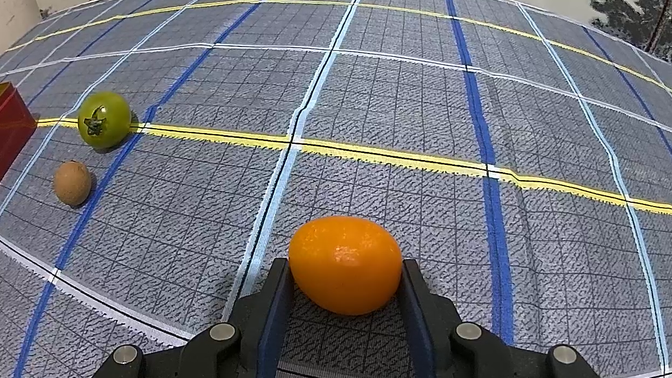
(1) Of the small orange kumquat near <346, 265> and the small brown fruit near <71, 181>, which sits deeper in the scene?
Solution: The small brown fruit.
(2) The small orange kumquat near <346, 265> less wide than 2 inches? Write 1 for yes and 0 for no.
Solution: 1
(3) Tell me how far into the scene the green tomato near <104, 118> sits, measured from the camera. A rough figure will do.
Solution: ~6 inches.
